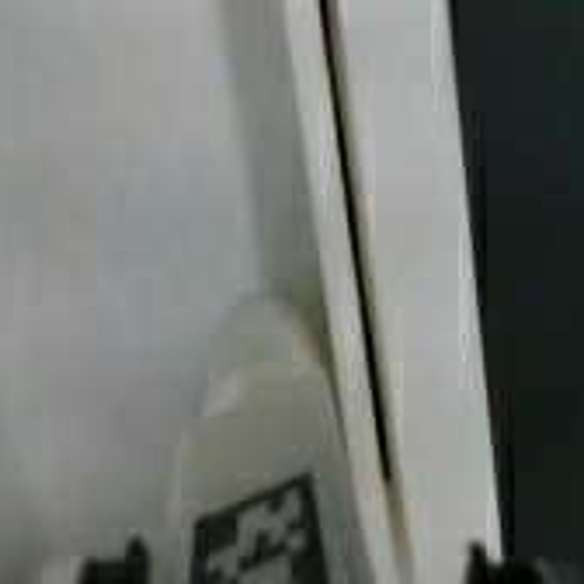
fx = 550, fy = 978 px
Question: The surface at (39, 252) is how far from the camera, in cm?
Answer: Roughly 13.9 cm

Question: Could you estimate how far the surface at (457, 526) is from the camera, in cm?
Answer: Roughly 12.9 cm

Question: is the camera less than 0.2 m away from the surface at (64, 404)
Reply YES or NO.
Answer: YES

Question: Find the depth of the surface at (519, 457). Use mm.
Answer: Roughly 157 mm

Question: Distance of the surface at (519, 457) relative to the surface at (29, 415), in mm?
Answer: Roughly 135 mm

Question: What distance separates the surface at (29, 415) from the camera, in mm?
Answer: Roughly 145 mm

